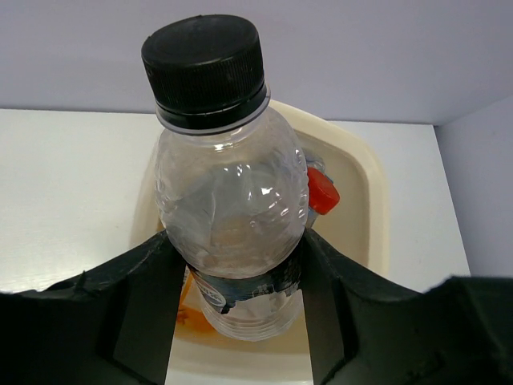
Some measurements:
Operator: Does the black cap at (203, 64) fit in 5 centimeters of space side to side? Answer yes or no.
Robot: yes
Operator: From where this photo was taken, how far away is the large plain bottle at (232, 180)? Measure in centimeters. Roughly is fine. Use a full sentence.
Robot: Relative to the camera, the large plain bottle at (232, 180) sits at a depth of 9 centimeters.
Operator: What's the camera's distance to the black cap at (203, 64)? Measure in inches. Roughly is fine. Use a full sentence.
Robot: From the lens, the black cap at (203, 64) is about 3 inches away.
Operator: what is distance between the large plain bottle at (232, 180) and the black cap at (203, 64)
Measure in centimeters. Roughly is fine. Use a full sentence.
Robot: The distance separating the large plain bottle at (232, 180) and the black cap at (203, 64) is roughly 3 centimeters.
